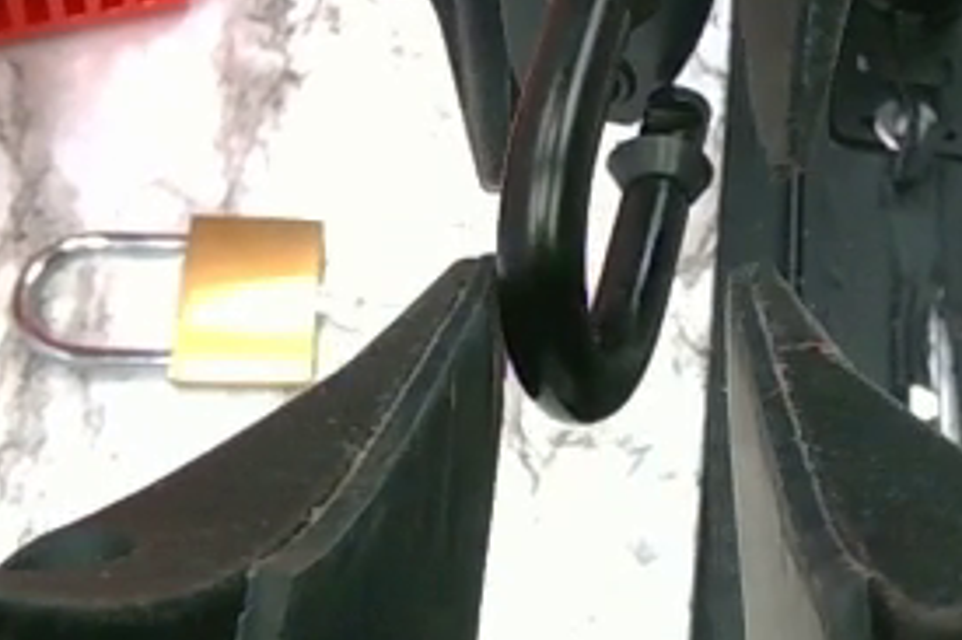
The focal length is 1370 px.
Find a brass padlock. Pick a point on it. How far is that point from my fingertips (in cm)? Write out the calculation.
Where the fingertips would meet: at (611, 298), depth ≈ 14.9 cm
Brass padlock: at (246, 333), depth ≈ 50.3 cm
Forward = object depth - fingertip depth = 50.3 - 14.9 = 35.4 cm
Right of the fingertips ≈ -15.0 cm
Down from the fingertips ≈ 5.8 cm
Straight-line distance = sqrt(forward^2 + right^2 + down^2) = sqrt(35.4^2 + (-15.0)^2 + 5.8^2) = 38.9 cm
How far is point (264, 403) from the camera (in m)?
0.507
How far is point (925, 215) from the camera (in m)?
0.607
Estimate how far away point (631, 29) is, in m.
0.154
